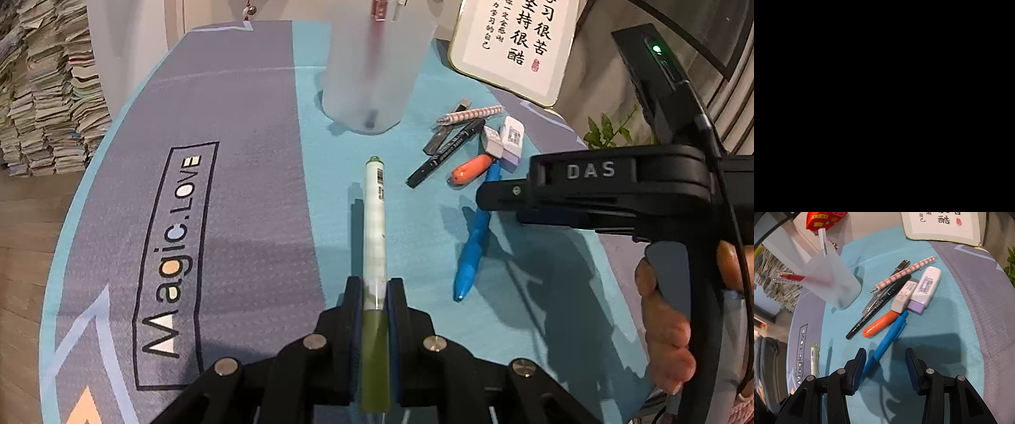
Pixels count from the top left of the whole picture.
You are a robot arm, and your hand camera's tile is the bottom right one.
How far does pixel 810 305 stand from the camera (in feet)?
0.788

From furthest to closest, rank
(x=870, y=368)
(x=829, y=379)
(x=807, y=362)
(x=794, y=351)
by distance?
(x=794, y=351) → (x=807, y=362) → (x=870, y=368) → (x=829, y=379)

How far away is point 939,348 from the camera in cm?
11.3

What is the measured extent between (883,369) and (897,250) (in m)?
0.231

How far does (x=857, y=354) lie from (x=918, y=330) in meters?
0.077

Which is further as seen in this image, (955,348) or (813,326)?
(813,326)

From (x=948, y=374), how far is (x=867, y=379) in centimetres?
10.3

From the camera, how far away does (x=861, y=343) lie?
0.149 meters

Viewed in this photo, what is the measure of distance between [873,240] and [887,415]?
0.400 m

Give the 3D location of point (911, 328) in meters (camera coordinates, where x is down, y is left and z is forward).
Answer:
(0.013, -0.034, 0.135)

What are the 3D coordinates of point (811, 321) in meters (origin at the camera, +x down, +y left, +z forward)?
(0.005, 0.171, 0.214)

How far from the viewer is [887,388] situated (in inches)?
4.45

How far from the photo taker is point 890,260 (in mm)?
201

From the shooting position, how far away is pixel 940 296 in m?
0.137

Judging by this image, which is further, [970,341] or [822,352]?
[822,352]

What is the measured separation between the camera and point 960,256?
151mm

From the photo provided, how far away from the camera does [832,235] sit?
428 mm
